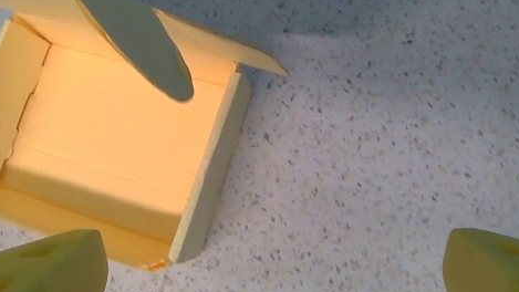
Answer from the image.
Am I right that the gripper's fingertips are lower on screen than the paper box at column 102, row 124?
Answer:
Yes.
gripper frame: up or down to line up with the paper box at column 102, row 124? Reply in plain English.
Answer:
Move down.
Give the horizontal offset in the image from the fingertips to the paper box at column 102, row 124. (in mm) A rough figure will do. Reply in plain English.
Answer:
Looks like 108 millimeters left.
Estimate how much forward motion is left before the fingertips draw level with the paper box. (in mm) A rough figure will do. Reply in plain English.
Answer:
The paper box: 170 millimeters.
